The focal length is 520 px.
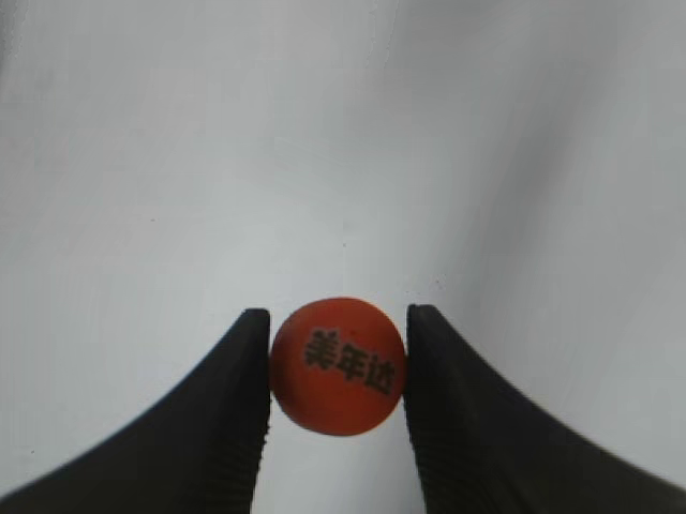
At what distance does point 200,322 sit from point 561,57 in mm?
220

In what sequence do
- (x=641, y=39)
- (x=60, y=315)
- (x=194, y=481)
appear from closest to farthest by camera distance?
(x=194, y=481) < (x=641, y=39) < (x=60, y=315)

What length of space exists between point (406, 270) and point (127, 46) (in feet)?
0.57

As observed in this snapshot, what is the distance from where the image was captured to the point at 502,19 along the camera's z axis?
24.1 cm

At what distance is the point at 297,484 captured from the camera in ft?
0.98

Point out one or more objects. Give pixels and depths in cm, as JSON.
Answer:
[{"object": "cap", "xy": [338, 365], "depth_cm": 10.4}]

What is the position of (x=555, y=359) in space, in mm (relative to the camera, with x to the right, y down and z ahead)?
(109, 62, 275)

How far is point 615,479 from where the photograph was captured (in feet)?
0.20

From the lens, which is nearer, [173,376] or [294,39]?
[294,39]

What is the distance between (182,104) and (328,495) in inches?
8.86

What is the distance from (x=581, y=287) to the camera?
0.27 metres

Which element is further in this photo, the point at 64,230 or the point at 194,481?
the point at 64,230

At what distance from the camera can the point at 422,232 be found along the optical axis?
26.4 centimetres

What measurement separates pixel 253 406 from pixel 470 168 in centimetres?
18.7

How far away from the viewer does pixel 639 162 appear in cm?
25.2

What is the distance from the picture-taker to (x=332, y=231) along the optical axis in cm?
26.6

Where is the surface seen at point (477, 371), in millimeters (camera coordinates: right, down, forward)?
(22, 22, 90)

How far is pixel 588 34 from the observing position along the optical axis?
9.49 inches
